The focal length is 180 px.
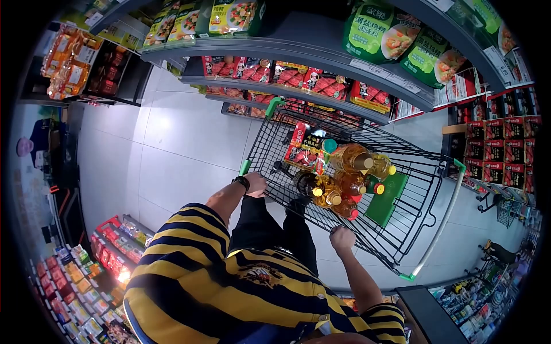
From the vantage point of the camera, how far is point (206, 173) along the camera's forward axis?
1431 mm

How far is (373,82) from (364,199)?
628 mm

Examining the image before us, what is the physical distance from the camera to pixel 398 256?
522 millimetres

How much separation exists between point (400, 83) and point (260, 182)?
0.543 m

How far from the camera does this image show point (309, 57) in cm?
37.1

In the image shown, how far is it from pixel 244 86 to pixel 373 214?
2.732ft

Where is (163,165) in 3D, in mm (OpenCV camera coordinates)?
(-1098, -40, 1454)

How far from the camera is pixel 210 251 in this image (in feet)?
0.693

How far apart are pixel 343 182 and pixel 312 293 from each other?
2.206ft

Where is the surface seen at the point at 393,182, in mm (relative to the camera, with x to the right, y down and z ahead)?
(539, 59, 696)

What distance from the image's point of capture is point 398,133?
4.092 ft

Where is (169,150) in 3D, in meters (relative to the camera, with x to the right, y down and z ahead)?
(-1.021, -0.188, 1.449)

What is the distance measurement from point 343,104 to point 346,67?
0.303 metres

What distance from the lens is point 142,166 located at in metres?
1.454

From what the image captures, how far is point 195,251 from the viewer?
0.583 feet

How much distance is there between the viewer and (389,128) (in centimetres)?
121.8

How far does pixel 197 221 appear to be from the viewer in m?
0.236
